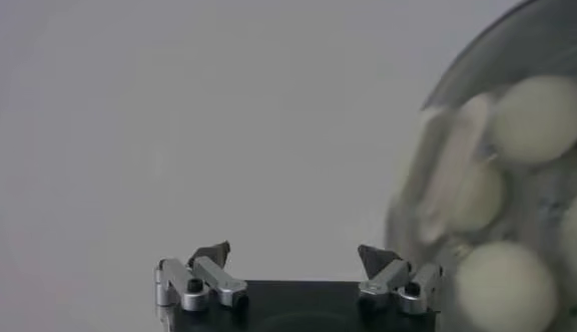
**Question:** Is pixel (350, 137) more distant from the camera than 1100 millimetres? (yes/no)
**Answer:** no

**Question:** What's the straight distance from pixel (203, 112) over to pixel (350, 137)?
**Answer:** 262 millimetres

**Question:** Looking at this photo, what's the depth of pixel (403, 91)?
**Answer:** 584 millimetres

